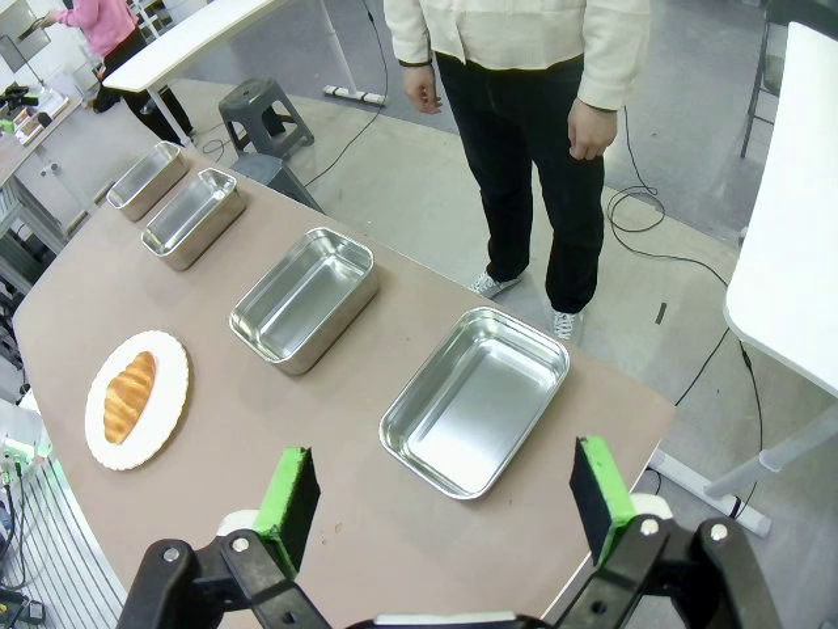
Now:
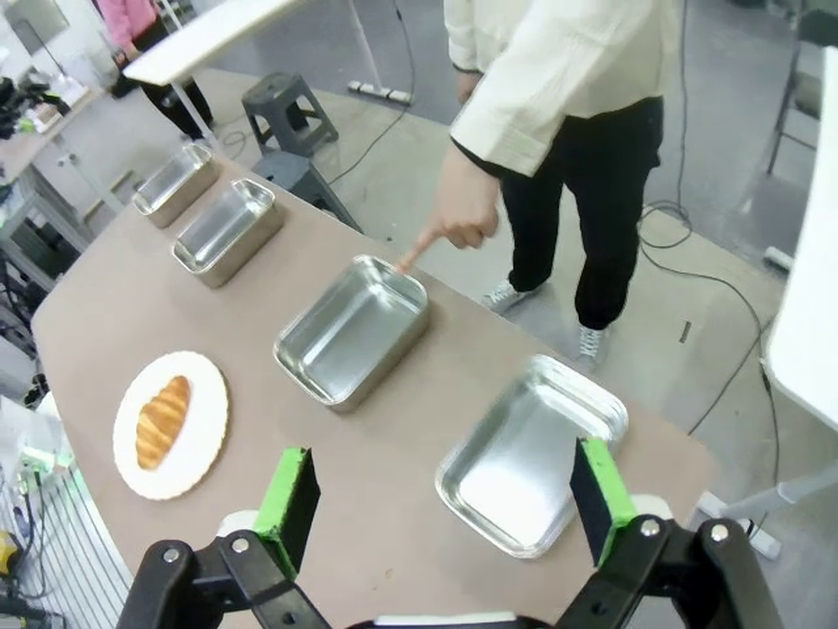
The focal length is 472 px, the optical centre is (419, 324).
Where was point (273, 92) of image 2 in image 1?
[248, 97]
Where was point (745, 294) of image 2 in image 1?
[721, 273]
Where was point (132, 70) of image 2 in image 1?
[111, 79]
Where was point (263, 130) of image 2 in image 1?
[241, 136]
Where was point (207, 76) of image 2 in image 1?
[186, 87]
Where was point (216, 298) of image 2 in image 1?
[182, 280]
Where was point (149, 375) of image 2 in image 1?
[119, 354]
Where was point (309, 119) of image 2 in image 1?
[285, 124]
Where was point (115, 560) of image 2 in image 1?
[92, 545]
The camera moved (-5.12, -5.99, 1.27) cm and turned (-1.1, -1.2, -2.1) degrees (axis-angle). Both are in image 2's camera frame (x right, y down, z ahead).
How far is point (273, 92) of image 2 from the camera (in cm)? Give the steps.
In image 1: (248, 97)
Lens distortion: too large to triangulate
Estimated depth ≈ 194.1 cm
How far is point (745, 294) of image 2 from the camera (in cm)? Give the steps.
In image 1: (721, 273)
Lens distortion: too large to triangulate
Estimated depth ≈ 142.8 cm
